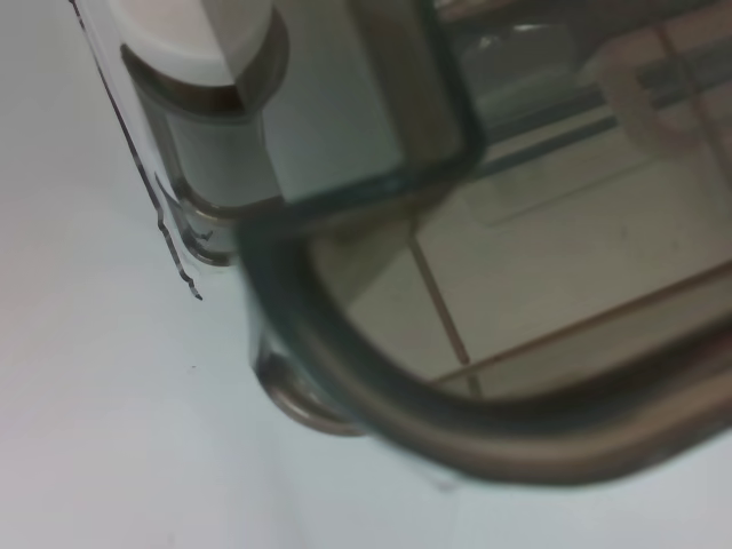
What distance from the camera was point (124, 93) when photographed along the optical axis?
312mm

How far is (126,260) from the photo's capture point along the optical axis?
30.1 centimetres

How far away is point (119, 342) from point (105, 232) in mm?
48

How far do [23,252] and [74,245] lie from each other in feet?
0.068

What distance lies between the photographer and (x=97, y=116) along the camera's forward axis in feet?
1.014

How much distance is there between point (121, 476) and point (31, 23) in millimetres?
201

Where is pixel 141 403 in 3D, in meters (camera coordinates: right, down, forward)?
(-0.093, 0.050, 0.293)

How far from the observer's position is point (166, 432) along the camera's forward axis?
0.292m

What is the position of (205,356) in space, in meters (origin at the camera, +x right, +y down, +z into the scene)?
(-0.068, 0.031, 0.298)

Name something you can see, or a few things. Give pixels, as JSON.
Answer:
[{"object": "drawer", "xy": [378, 389]}]

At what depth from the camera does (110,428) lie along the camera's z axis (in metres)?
0.290

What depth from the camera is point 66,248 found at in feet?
0.982

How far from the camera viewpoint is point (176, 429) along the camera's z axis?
293 mm

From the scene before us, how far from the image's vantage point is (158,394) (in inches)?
11.58

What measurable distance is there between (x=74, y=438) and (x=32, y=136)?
5.12 inches
